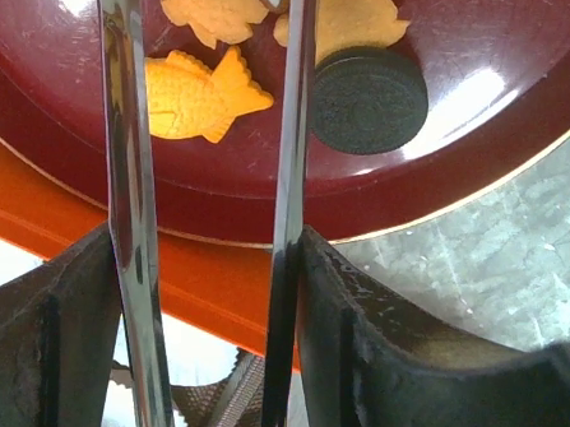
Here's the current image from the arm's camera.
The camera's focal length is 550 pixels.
(1) Sliding the dark red plate at (x=541, y=9) straight sideways out of the frame, which way is the longer trip, right or left?
Solution: left
(2) To back off from the dark round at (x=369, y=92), should the gripper head left or right in the camera's view?
Solution: left
